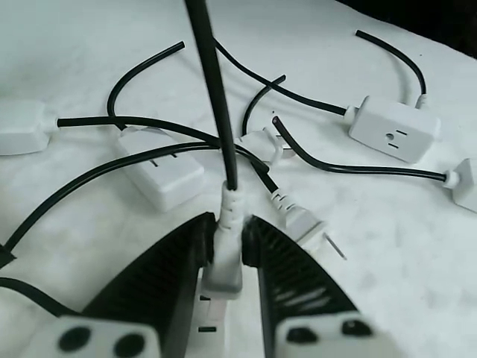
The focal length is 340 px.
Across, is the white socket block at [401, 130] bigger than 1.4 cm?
Yep.
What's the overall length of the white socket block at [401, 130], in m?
Approx. 0.054 m.
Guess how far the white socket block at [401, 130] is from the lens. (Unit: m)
Approx. 0.210 m.
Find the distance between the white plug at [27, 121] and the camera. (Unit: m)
Approx. 0.205 m.
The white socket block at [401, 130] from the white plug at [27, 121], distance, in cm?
Approx. 22.8 cm.
